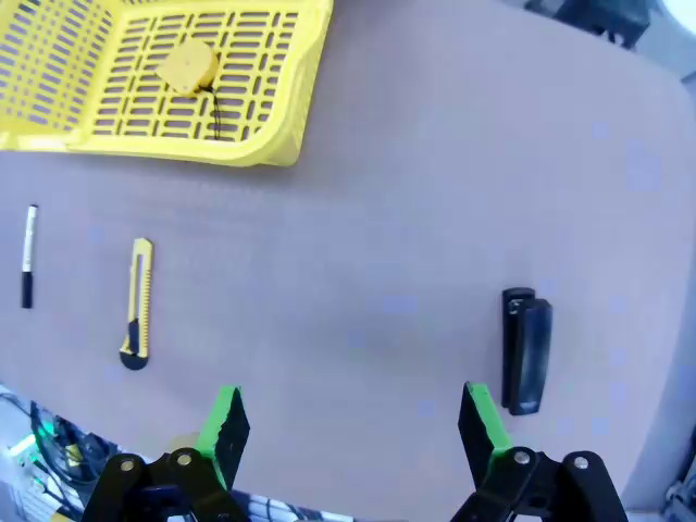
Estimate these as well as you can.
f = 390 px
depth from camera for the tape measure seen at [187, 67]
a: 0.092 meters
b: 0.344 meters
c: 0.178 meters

b: 0.344 meters

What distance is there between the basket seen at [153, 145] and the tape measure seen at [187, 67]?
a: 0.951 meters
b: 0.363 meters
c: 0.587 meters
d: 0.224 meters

d: 0.224 meters

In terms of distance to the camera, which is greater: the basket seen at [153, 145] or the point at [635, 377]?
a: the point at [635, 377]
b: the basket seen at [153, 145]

a: the point at [635, 377]

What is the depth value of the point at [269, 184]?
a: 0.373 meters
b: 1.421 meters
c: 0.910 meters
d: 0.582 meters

a: 0.373 meters

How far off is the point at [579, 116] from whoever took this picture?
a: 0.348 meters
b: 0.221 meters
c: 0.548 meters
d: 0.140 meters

a: 0.348 meters

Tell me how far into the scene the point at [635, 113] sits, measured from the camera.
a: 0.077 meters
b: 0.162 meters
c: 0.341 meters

c: 0.341 meters

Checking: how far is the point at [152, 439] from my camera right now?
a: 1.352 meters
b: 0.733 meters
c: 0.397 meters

c: 0.397 meters

